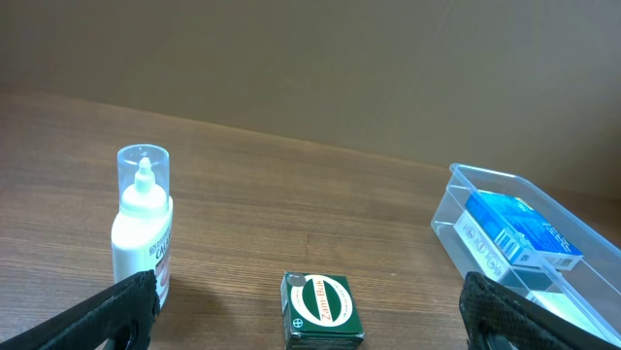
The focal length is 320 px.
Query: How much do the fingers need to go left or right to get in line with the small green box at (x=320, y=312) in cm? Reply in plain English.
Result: About 0.8 cm to the right, I think.
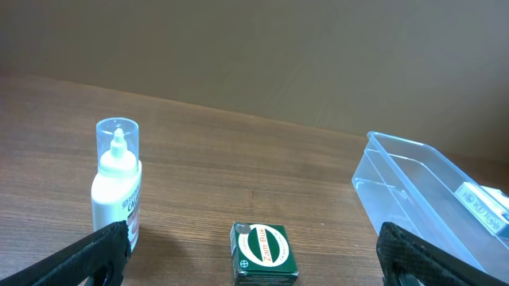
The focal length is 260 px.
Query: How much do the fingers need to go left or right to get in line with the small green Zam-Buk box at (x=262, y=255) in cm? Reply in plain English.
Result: About 0.8 cm to the right, I think.
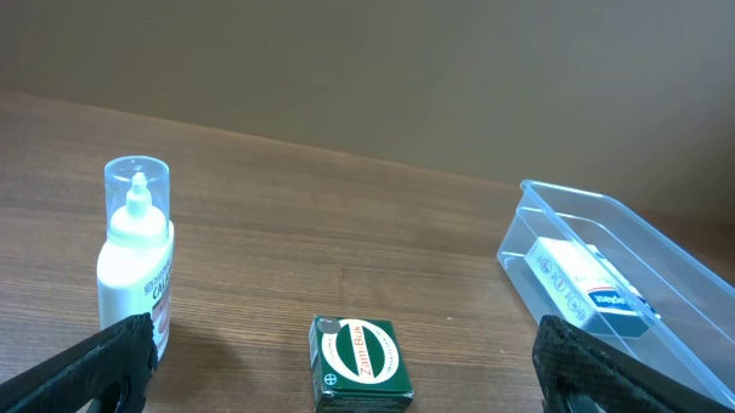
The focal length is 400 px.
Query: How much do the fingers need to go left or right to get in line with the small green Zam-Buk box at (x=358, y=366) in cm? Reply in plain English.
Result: About 0.8 cm to the right, I think.
